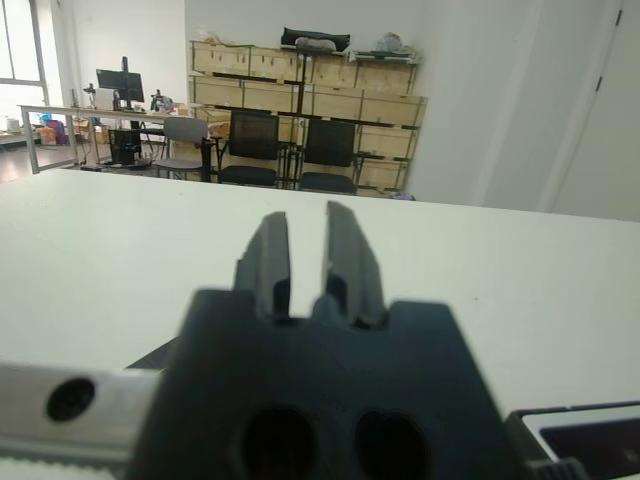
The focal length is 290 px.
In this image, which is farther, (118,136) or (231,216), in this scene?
(118,136)

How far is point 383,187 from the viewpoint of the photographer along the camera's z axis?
8.579 ft

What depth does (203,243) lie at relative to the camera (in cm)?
36.4

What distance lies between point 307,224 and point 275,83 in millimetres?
2387

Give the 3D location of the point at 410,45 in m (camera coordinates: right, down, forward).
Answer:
(0.939, -1.705, 2.553)

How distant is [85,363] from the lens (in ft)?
0.609

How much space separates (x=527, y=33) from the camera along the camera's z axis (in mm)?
2029

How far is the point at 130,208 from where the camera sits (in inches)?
17.82

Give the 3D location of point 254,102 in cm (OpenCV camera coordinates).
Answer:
(-40.3, -117.3, 248.5)

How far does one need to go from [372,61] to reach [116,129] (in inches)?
97.50

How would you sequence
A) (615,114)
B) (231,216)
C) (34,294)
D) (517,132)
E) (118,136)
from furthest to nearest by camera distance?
(118,136) > (517,132) > (615,114) > (231,216) > (34,294)

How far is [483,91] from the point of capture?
2.208m

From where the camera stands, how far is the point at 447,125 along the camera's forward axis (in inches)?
92.05

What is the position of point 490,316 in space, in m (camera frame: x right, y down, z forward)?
(0.177, 0.071, 0.278)

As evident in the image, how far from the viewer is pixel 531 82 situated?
2.109 meters

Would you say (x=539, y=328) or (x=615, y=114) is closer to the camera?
(x=539, y=328)

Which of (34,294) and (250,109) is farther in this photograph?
(250,109)

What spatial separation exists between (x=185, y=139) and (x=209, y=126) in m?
0.217

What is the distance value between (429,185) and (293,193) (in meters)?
2.220

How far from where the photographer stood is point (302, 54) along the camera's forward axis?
7.865 ft

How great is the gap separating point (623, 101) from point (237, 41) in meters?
2.842

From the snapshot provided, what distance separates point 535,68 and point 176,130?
2599 millimetres

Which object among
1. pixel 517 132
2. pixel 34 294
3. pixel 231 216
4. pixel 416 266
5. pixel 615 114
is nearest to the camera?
pixel 34 294
